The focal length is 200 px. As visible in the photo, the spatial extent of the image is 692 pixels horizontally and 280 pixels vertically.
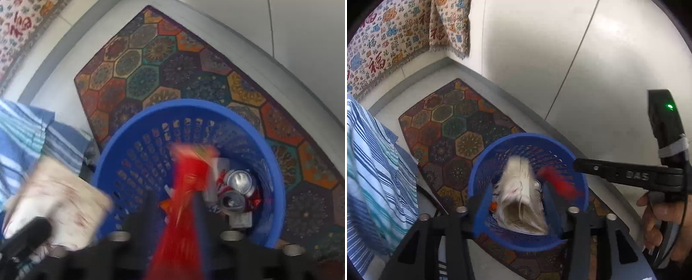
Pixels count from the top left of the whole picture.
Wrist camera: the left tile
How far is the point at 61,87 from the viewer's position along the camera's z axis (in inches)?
33.02

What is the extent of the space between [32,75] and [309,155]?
1.212 meters

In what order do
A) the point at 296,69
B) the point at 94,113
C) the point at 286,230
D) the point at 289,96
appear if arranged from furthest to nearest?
the point at 94,113
the point at 289,96
the point at 286,230
the point at 296,69

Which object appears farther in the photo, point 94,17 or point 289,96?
point 94,17

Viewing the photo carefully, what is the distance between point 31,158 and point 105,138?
0.310 m

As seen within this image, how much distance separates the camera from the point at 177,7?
0.652 m

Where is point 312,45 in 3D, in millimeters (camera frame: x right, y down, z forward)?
(190, -130, 207)

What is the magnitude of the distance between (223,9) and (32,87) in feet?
3.422

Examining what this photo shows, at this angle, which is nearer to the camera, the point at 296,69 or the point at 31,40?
the point at 296,69

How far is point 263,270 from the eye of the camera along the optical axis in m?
0.062

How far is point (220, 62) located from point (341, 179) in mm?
428

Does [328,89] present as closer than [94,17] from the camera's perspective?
Yes

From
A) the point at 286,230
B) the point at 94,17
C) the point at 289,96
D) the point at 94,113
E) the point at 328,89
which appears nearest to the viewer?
the point at 328,89

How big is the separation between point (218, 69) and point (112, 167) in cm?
38.7

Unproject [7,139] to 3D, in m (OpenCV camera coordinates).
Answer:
(-0.317, -0.004, 0.298)

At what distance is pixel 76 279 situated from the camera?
64mm

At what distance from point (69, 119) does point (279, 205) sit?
2.560ft

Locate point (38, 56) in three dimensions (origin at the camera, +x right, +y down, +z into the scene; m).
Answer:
(-0.668, -0.427, 0.800)

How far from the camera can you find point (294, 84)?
0.416 metres

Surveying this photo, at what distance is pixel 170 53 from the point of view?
60.7cm

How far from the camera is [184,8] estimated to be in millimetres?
635

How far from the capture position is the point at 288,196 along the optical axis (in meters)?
0.370

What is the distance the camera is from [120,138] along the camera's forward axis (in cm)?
28.0
